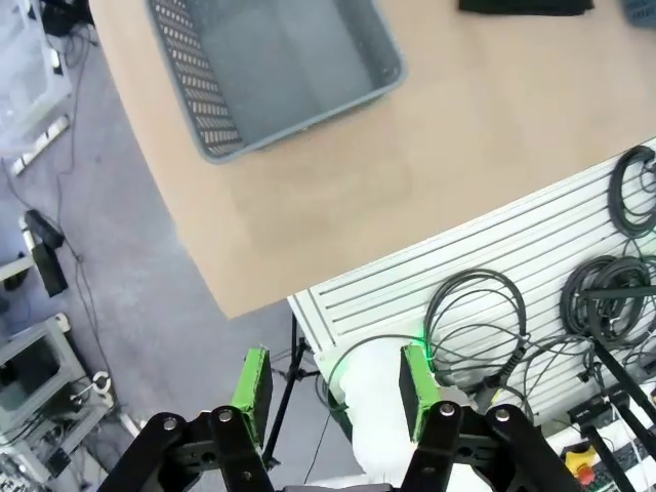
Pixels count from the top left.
Check whether the distance from the camera to the spot at pixel x=57, y=340 exceeds 0.8m.
Yes.
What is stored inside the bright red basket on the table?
The basket is grey and empty.
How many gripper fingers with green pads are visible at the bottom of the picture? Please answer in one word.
Two
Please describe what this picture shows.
The picture shows a robot gripper above a workspace with a plastic container on a light brown tabletop, coiled black cables on a white slatted surface, and assorted equipment on a grey floor.
What distance separates the table located at x=431, y=154 from the camera?
0.454m.
